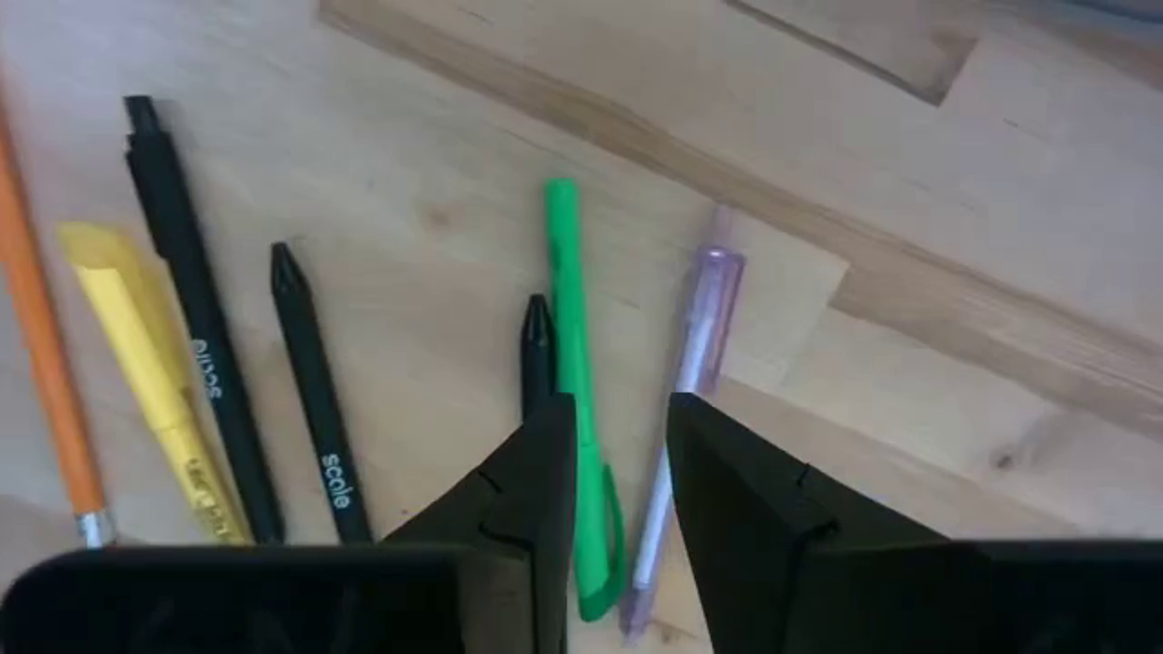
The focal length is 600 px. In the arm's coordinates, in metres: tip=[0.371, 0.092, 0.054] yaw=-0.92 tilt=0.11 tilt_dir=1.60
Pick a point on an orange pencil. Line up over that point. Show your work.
Orange pencil: at (40, 346)
Where the gripper would land: (631, 325)
Error right in the picture: about -0.175 m
Error up in the picture: about -0.007 m
Picture right, in the arm's axes = (cos(yaw), sin(yaw)) = (cos(-0.92), sin(-0.92)) = (0.606, -0.796)
Picture up, in the arm's axes = (-sin(yaw), cos(yaw)) = (0.796, 0.606)
Move = error right * picture right + error up * picture up = -0.175 * (0.606, -0.796) + (-0.007) * (0.796, 0.606) = (-0.112, 0.135) m
New position = tip + move = (0.371, 0.092) + (-0.112, 0.135) = (0.259, 0.227) m
Length of the move = sqrt((-0.112)^2 + 0.135^2) = 0.175 m
Lined up before moving (within 0.02 m)? 0.175 >= 0.02, so no
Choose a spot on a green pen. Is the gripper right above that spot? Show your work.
Green pen: at (573, 346)
Where the gripper would land: (631, 325)
Error right in the picture: about -0.017 m
Error up in the picture: about -0.004 m
Picture right, in the arm's axes = (cos(yaw), sin(yaw)) = (cos(-0.92), sin(-0.92)) = (0.606, -0.796)
Picture up, in the arm's axes = (-sin(yaw), cos(yaw)) = (0.796, 0.606)
Move = error right * picture right + error up * picture up = -0.017 * (0.606, -0.796) + (-0.004) * (0.796, 0.606) = (-0.013, 0.011) m
New position = tip + move = (0.371, 0.092) + (-0.013, 0.011) = (0.358, 0.103) m
Length of the move = sqrt((-0.013)^2 + 0.011^2) = 0.017 m
Lined up (within 0.02 m)? 0.017 < 0.02, so yes
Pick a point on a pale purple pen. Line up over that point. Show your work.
Pale purple pen: at (700, 355)
Where the gripper would land: (631, 325)
Error right in the picture: about 0.020 m
Error up in the picture: about -0.008 m
Picture right, in the arm's axes = (cos(yaw), sin(yaw)) = (cos(-0.92), sin(-0.92)) = (0.606, -0.796)
Picture up, in the arm's axes = (-sin(yaw), cos(yaw)) = (0.796, 0.606)
Move = error right * picture right + error up * picture up = 0.020 * (0.606, -0.796) + (-0.008) * (0.796, 0.606) = (0.006, -0.021) m
New position = tip + move = (0.371, 0.092) + (0.006, -0.021) = (0.377, 0.071) m
Length of the move = sqrt(0.006^2 + (-0.021)^2) = 0.022 m
Lined up before moving (within 0.02 m)? 0.022 >= 0.02, so no
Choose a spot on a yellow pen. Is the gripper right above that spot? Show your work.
Yellow pen: at (155, 389)
Where the gripper would land: (631, 325)
Error right in the picture: about -0.138 m
Error up in the picture: about -0.018 m
Picture right, in the arm's axes = (cos(yaw), sin(yaw)) = (cos(-0.92), sin(-0.92)) = (0.606, -0.796)
Picture up, in the arm's axes = (-sin(yaw), cos(yaw)) = (0.796, 0.606)
Move = error right * picture right + error up * picture up = -0.138 * (0.606, -0.796) + (-0.018) * (0.796, 0.606) = (-0.098, 0.099) m
New position = tip + move = (0.371, 0.092) + (-0.098, 0.099) = (0.273, 0.191) m
Length of the move = sqrt((-0.098)^2 + 0.099^2) = 0.139 m
Lined up (within 0.02 m)? 0.139 >= 0.02, so no
